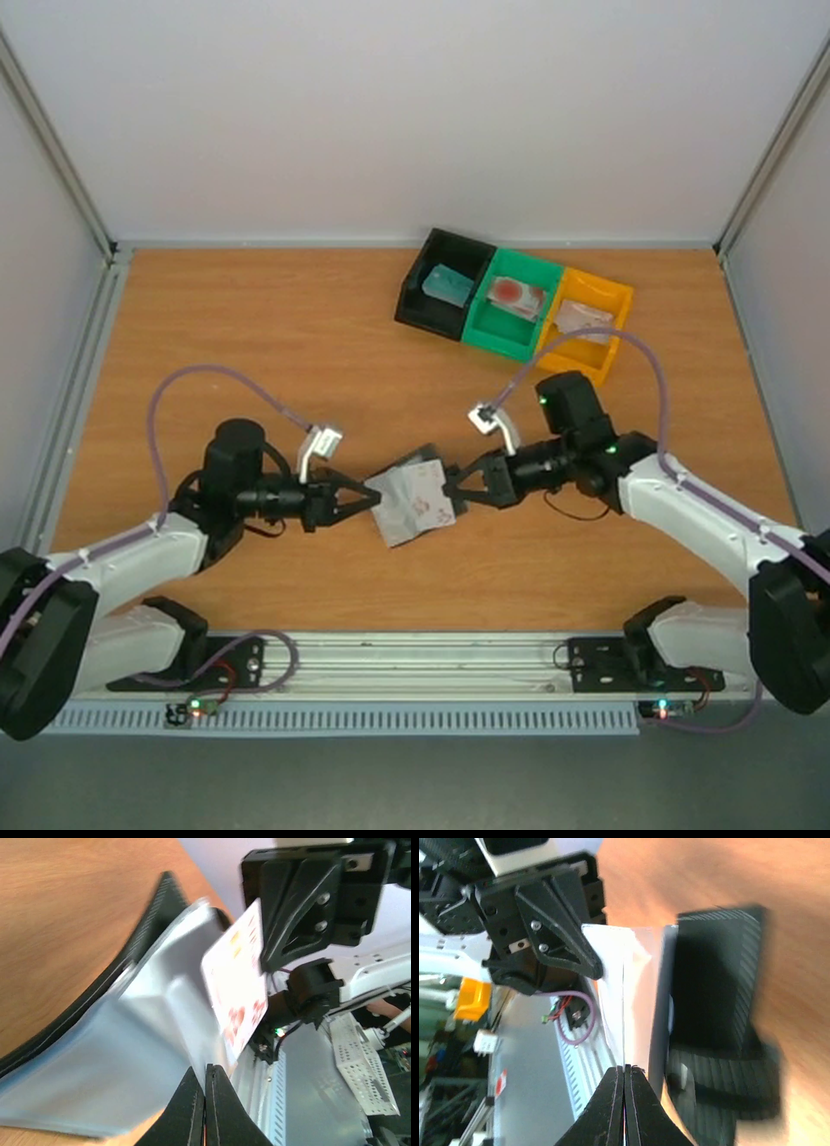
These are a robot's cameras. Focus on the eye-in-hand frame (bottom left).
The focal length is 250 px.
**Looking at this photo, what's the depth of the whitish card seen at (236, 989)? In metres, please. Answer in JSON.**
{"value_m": 0.122}

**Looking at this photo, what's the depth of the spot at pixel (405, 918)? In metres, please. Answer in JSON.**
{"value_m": 0.606}

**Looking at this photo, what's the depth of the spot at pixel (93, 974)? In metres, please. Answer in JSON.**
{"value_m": 0.241}

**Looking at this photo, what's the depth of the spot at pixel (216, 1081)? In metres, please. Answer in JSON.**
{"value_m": 0.078}

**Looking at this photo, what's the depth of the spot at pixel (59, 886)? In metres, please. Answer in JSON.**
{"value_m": 0.258}

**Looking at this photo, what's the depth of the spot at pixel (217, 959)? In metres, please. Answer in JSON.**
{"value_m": 0.101}

